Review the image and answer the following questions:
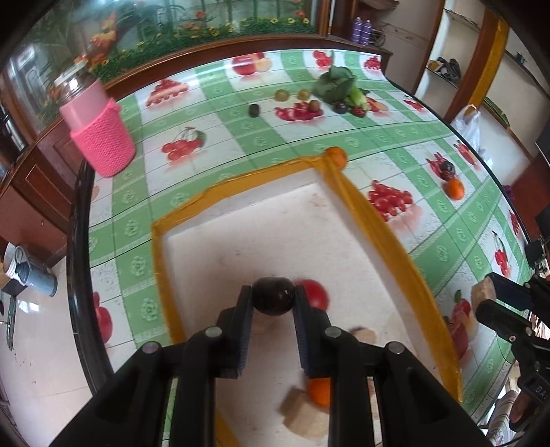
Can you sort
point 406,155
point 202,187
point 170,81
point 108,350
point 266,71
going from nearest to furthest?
point 108,350, point 202,187, point 406,155, point 170,81, point 266,71

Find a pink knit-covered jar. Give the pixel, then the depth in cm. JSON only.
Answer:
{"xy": [103, 138], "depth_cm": 19.0}

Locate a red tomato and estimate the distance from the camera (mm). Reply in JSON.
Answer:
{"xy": [315, 294], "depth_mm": 156}

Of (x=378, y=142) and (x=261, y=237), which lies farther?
(x=378, y=142)

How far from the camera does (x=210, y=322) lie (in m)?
0.17

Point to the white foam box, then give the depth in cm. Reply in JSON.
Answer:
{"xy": [241, 241], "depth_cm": 20.1}

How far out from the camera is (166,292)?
152mm

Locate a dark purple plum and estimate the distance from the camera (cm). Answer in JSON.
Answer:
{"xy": [273, 296], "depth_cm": 11.3}

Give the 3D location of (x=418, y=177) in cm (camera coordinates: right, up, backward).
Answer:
(22.2, 9.0, -25.6)

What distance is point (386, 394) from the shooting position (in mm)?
48

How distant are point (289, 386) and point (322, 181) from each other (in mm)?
204

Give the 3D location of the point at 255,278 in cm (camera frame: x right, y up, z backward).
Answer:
(-1.4, -3.7, -18.6)

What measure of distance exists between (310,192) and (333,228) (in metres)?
0.05

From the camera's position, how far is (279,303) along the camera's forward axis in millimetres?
113

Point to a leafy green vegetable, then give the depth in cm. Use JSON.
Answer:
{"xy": [335, 84], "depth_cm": 31.1}

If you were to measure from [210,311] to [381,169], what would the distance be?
27.2 centimetres

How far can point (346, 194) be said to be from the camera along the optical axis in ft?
0.63

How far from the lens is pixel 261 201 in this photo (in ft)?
0.72

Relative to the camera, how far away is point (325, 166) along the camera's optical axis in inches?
7.95

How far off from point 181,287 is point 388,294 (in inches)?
7.74

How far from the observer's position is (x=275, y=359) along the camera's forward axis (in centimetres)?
15.4

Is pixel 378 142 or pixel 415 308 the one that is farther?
pixel 378 142
